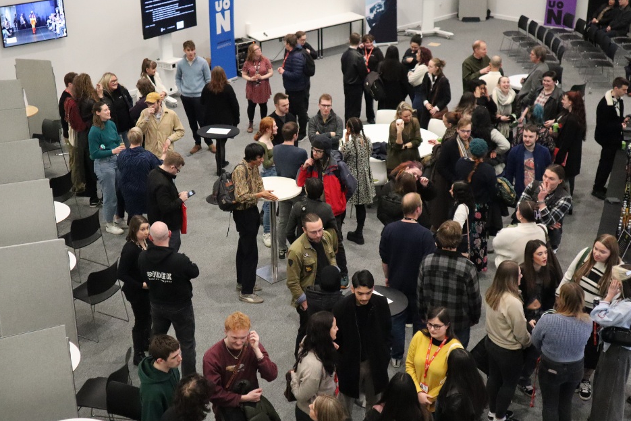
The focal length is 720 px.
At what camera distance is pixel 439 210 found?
6684 millimetres

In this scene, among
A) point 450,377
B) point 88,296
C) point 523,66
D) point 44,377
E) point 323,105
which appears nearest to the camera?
point 450,377

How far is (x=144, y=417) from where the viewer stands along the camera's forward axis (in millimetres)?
4032

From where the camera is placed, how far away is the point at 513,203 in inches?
255

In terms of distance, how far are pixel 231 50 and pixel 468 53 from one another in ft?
15.0

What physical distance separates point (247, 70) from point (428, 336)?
6.43m

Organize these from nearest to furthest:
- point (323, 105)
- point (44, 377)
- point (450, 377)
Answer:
1. point (450, 377)
2. point (44, 377)
3. point (323, 105)

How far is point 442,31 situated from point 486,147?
31.2ft

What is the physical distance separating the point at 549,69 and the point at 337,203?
4.10 metres

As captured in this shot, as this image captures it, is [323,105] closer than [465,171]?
No

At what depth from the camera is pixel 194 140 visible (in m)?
9.96

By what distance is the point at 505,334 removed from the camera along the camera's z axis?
14.9 ft

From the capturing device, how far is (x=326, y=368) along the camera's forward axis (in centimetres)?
406

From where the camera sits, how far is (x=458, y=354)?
12.5 ft

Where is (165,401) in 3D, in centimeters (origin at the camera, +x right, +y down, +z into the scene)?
(-84, 107, 406)

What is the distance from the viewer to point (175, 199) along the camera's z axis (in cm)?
610

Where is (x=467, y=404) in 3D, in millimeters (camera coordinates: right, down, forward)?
(782, 997, 3730)

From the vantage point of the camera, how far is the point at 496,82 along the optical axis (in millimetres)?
8769

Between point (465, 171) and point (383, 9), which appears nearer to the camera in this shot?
point (465, 171)

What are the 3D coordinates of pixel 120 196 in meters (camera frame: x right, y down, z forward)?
(-2.05, -0.15, 7.54)

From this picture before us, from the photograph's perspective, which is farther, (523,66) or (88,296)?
(523,66)

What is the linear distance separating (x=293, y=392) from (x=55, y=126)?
6290 millimetres

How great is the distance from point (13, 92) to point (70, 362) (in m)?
5.24
